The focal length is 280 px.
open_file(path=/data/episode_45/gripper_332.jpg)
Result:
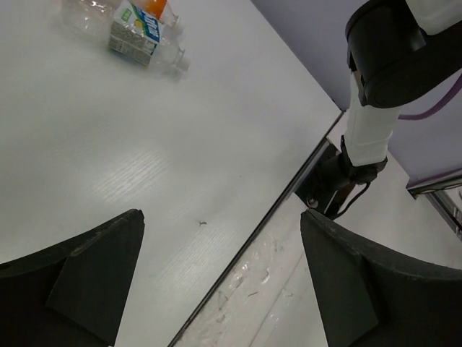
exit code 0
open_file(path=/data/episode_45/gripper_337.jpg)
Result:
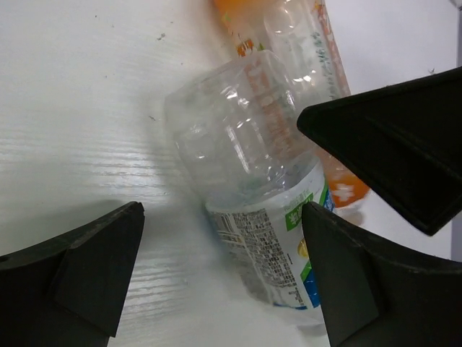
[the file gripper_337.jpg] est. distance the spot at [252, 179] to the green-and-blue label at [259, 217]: 1 inch.
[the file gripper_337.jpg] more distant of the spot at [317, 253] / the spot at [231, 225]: The spot at [231, 225].
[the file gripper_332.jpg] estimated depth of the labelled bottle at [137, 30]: 16 inches.
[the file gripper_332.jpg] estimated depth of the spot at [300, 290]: 19 inches.
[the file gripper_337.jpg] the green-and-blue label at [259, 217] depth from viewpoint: 6 inches.
